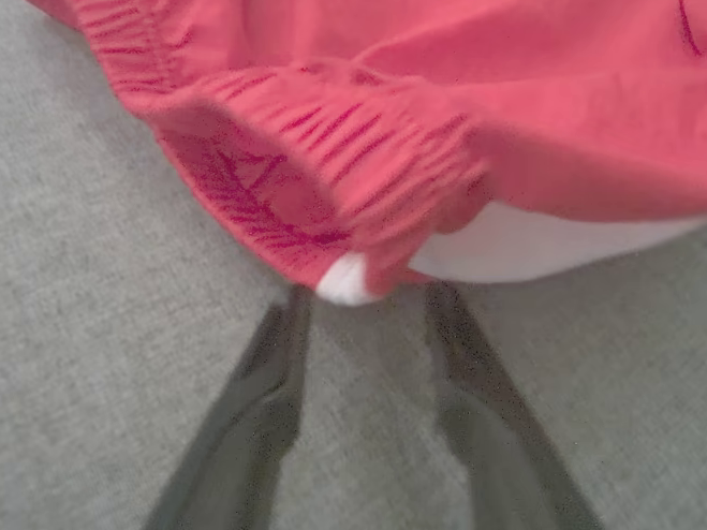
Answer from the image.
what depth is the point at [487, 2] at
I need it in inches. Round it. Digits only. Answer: 7
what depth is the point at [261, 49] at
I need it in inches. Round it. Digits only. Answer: 6
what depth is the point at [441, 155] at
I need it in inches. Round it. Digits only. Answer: 3
